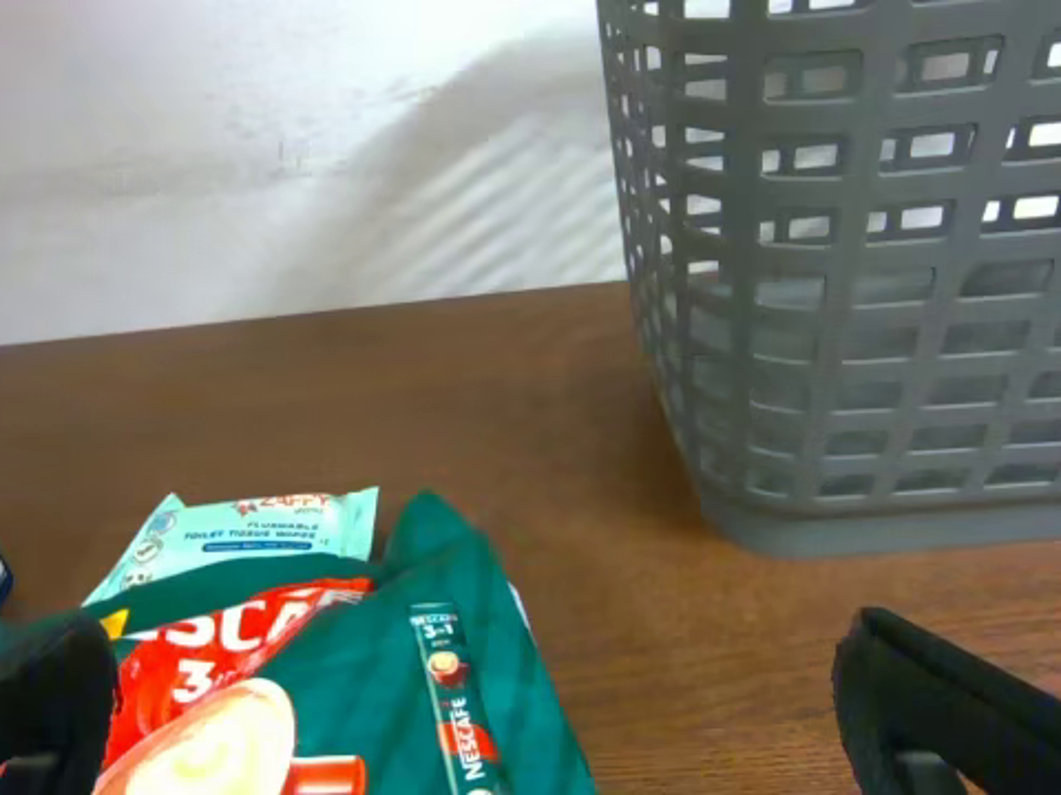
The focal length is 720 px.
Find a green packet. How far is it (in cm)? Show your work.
Location: (191, 537)
Endpoints: (127, 550), (374, 510)
Apparent size = sqrt((374 - 127)**2 + (550 - 510)**2) = 250 px
True size ~ 11.6 cm
Depth = focal length * true size / apparent size = 720 * 11.6 / 250 = 33.4 cm
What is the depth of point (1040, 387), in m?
0.26
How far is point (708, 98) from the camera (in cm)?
22.1
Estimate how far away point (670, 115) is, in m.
0.24
